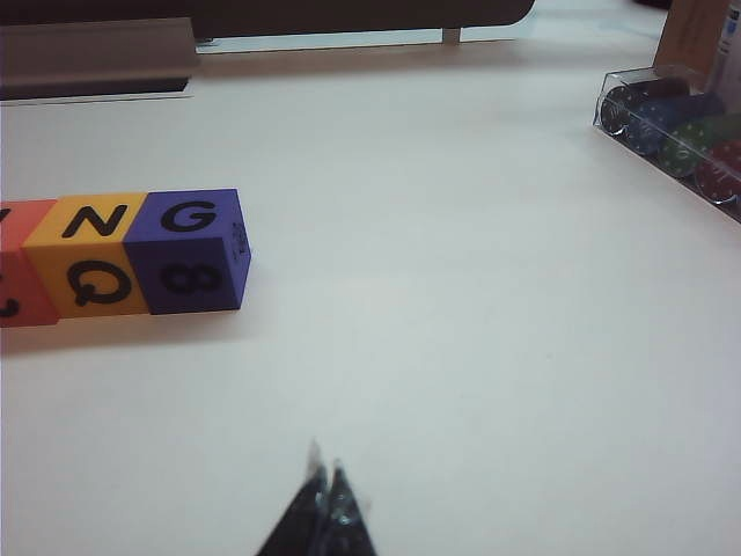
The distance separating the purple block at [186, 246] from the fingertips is 0.204 metres.
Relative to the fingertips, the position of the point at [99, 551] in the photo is lower.
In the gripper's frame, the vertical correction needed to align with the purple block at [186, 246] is 0.047 metres down.
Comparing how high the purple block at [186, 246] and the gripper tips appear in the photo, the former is higher.
